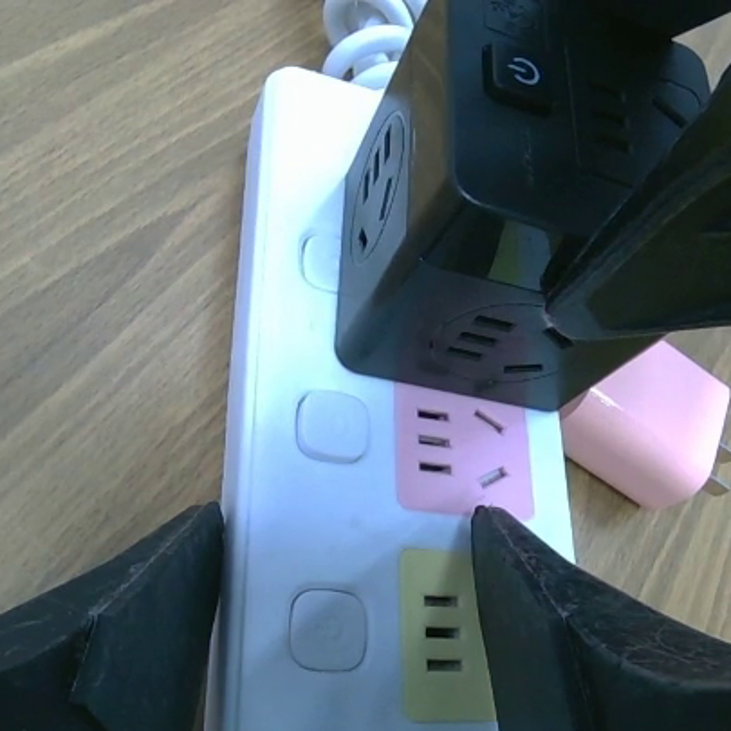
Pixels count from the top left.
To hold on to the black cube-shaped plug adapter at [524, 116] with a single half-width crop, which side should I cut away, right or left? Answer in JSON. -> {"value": "left"}
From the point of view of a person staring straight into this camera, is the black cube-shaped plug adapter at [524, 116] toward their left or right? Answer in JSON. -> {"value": "left"}
